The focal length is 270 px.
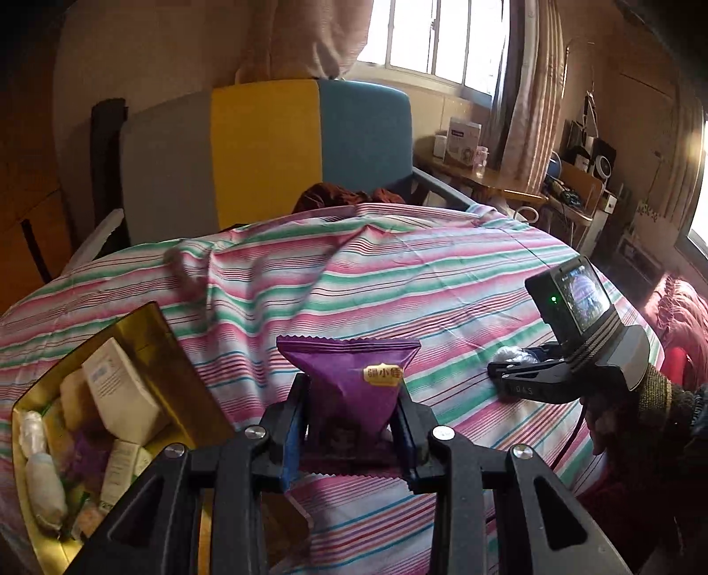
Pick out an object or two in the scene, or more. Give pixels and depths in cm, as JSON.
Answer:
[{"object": "purple packet", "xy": [349, 380], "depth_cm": 9.2}, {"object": "gold box", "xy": [146, 353], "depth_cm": 23.9}]

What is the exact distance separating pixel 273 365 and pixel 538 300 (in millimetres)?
242

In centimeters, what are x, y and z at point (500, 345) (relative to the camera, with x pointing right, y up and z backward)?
(19.1, -7.2, -31.1)

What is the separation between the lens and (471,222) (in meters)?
0.659

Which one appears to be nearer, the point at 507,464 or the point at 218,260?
the point at 507,464

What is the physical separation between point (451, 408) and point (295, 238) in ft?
1.105

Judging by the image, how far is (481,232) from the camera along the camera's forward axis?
594 millimetres

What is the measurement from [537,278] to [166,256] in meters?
0.529

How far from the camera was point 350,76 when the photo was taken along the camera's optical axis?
0.995 meters

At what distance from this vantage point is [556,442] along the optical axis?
0.195 m

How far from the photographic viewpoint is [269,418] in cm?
8.1

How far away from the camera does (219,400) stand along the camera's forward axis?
220mm

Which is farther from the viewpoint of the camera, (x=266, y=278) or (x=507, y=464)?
(x=266, y=278)

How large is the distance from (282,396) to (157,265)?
1.151 ft

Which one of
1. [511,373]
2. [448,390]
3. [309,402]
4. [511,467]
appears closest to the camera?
[511,467]

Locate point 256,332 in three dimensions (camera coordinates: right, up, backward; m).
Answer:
(-0.111, -0.050, -0.294)

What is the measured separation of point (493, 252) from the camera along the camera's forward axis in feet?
1.695

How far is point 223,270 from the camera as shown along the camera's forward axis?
379mm
